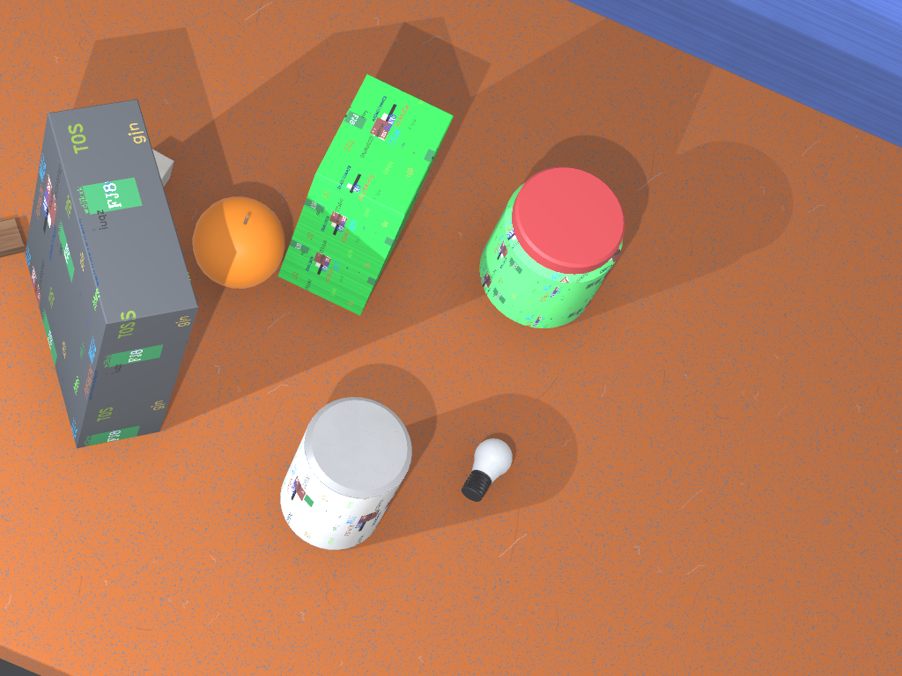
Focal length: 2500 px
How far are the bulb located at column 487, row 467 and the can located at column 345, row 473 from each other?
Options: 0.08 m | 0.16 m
0.16 m
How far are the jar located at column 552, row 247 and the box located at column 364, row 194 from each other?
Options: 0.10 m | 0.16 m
0.16 m
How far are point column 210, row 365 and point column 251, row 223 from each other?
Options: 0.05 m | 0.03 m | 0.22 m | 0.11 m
0.11 m
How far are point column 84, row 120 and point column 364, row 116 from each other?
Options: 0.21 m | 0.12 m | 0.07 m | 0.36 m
0.21 m
